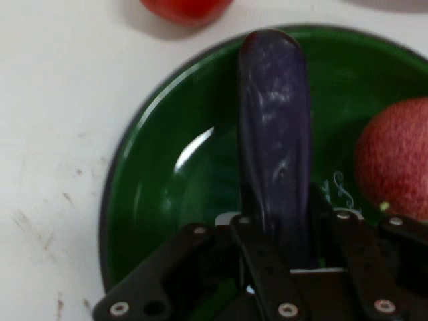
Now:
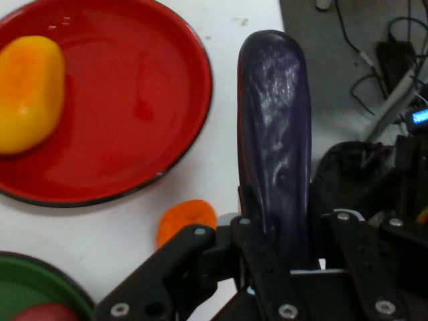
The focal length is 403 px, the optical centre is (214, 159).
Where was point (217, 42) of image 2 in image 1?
out of view
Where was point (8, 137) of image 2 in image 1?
out of view
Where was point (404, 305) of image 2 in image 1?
on the gripper
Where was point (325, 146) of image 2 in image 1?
out of view
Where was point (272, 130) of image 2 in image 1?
moved
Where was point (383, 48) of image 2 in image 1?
out of view
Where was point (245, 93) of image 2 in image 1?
moved
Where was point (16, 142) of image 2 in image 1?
out of view
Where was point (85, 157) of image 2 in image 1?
out of view
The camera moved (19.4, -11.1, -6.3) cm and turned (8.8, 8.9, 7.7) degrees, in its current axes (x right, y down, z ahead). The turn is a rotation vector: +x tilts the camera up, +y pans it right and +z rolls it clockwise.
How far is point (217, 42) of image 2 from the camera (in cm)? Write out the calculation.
Same point in image 1: out of view, so can't triangulate
Depth by eye ≈ 44.8 cm
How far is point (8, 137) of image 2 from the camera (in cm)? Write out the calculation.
Same point in image 1: out of view, so can't triangulate
Depth by eye ≈ 34.2 cm
